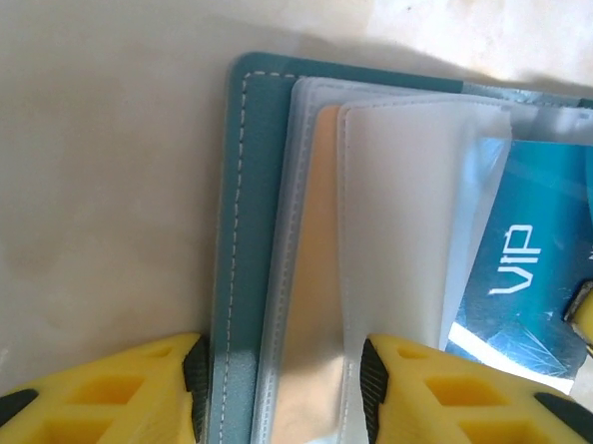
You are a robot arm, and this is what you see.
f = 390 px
<question>Which side of the fingers is the blue credit card at column 527, row 254 on, and how far over (centimeters)? Roughly is fine. Leave out the unit. Count right as positive.</question>
<answer>7</answer>
